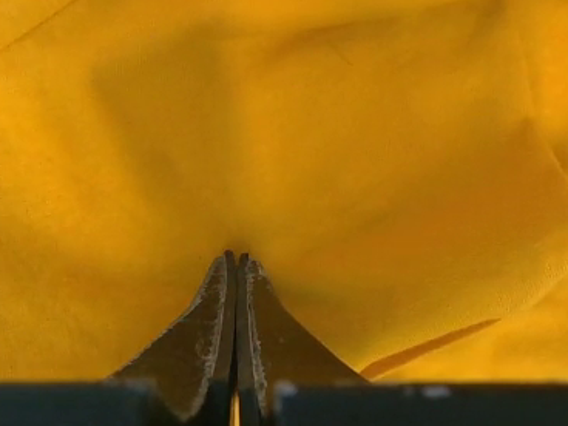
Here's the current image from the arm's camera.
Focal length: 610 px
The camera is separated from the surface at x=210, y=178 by 14.2 centimetres.
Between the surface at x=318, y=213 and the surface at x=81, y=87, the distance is 6.3 centimetres.
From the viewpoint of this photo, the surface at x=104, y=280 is 14.4 centimetres away.
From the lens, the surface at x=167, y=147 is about 14.0 centimetres away.
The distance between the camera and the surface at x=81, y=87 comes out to 13.3 centimetres.
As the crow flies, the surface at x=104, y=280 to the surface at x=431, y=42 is 9.7 centimetres.
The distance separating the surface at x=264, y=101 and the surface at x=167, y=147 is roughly 2.5 centimetres.
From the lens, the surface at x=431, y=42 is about 14.4 centimetres away.
